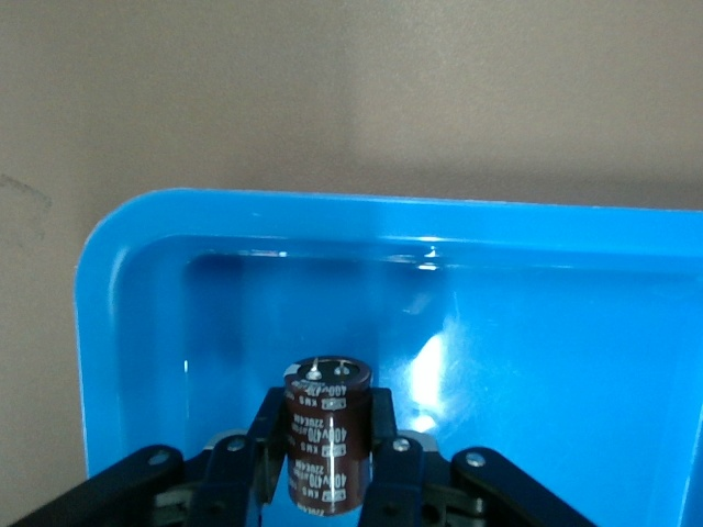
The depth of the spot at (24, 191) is 6 inches.
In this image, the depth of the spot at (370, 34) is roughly 6 inches.
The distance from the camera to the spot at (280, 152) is 6 inches.
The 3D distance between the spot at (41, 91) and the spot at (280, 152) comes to 3 inches.
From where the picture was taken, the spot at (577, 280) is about 6 inches away.
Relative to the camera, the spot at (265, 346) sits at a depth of 7 inches.
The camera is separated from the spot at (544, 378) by 7 inches.
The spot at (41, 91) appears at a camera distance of 6 inches.
